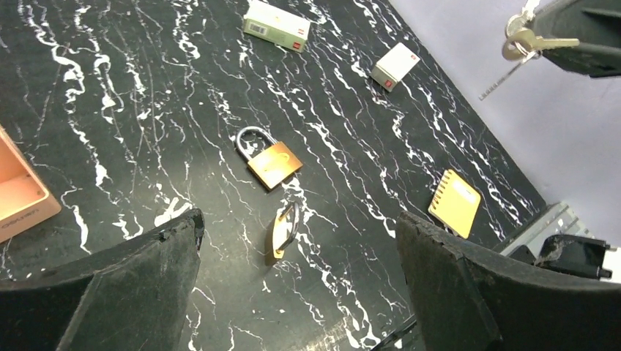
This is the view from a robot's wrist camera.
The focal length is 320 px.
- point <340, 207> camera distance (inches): 18.8
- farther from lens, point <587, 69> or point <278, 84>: point <278, 84>
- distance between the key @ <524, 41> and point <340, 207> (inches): 12.7
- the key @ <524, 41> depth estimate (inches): 7.6
